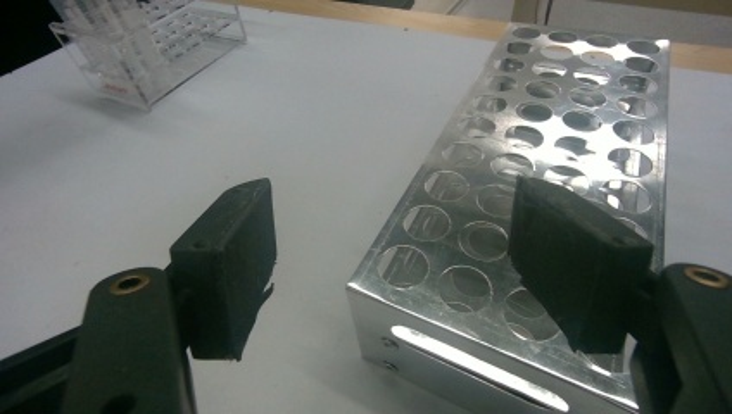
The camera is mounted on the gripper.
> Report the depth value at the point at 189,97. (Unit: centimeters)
Depth: 37.3 cm.
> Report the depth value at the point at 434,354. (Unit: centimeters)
Depth: 14.8 cm.
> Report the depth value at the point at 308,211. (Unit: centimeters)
Depth: 26.2 cm.
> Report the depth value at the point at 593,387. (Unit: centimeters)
Depth: 11.2 cm.
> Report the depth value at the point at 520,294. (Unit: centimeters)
Depth: 13.1 cm.
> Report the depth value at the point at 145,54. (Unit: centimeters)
Depth: 34.4 cm.
